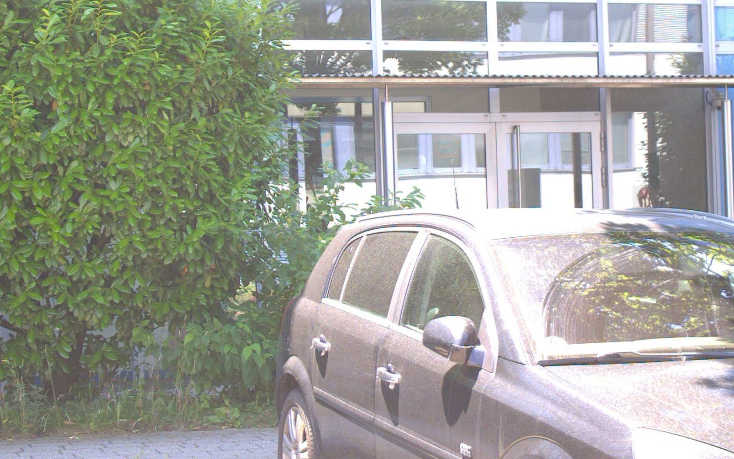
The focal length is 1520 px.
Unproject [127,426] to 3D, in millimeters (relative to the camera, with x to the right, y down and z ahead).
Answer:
(-1519, 1241, 9647)

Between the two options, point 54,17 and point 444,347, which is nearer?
point 444,347

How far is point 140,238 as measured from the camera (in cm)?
982

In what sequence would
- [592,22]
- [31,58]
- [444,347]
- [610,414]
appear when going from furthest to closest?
[592,22], [31,58], [444,347], [610,414]

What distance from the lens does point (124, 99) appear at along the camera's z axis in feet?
31.4

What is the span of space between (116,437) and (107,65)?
7.65ft

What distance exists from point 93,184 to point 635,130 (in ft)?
30.8

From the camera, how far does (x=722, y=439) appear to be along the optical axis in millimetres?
4282

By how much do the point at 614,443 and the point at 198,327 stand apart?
648 cm

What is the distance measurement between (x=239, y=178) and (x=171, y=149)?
77cm

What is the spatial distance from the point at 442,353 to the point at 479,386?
11.4 inches

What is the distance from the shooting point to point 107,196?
9671 mm

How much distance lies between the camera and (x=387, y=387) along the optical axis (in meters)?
5.90

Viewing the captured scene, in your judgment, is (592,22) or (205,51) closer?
(205,51)

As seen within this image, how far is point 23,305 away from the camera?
381 inches

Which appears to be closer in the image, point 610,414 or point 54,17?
point 610,414

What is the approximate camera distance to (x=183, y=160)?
986cm

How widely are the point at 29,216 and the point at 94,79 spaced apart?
0.93 meters

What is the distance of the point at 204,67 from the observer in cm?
992

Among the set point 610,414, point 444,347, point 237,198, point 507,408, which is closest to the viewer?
point 610,414

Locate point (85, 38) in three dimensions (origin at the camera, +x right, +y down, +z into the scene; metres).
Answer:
(-1.78, -1.20, 9.61)

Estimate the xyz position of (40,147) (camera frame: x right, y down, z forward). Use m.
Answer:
(-2.01, -0.50, 9.35)

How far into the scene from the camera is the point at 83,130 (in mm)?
9433
